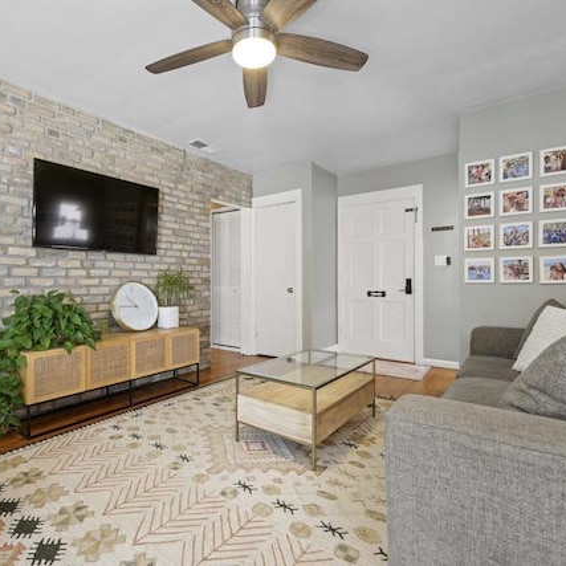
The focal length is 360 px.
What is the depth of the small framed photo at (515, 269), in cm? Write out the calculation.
Opposite edges: (498, 269), (532, 269)
Physical size: about 27.7 cm
Size in the image = 532 - 498 = 34 px
Depth = focal length * physical size / size in the image = 360 * 27.7 / 34 = 293.3 cm
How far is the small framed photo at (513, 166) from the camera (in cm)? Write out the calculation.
Opposite edges: (498, 166), (532, 166)
Physical size: about 27.6 cm
Size in the image = 532 - 498 = 34 px
Depth = focal length * physical size / size in the image = 360 * 27.6 / 34 = 292.2 cm
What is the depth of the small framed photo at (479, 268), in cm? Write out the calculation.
Opposite edges: (464, 270), (494, 270)
Physical size: about 26.2 cm
Size in the image = 494 - 464 = 30 px
Depth = focal length * physical size / size in the image = 360 * 26.2 / 30 = 314.4 cm
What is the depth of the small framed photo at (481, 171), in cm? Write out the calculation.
Opposite edges: (464, 173), (494, 173)
Physical size: about 26.0 cm
Size in the image = 494 - 464 = 30 px
Depth = focal length * physical size / size in the image = 360 * 26.0 / 30 = 312.0 cm
